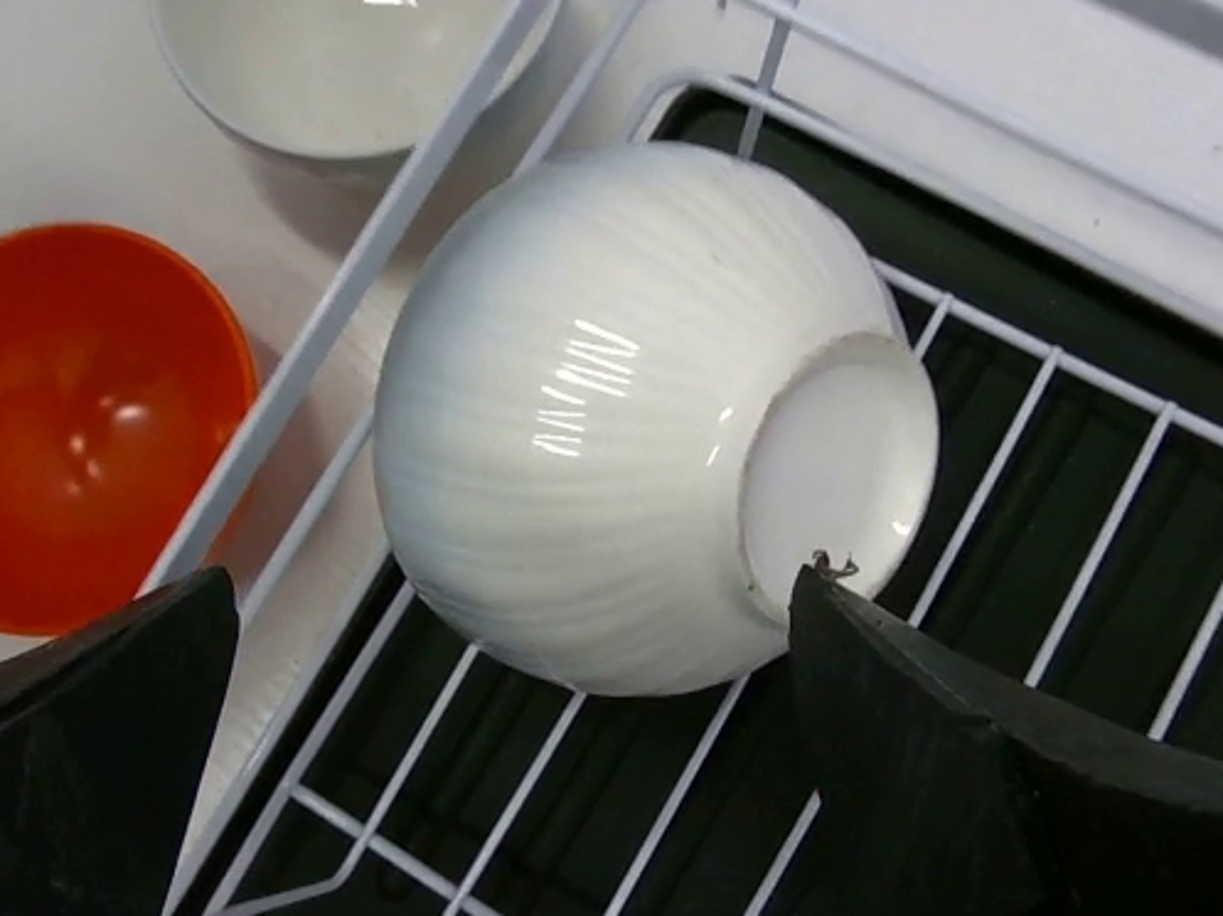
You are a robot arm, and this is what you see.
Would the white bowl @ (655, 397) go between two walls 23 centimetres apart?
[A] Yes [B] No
A
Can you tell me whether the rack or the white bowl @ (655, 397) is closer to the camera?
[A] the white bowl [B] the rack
A
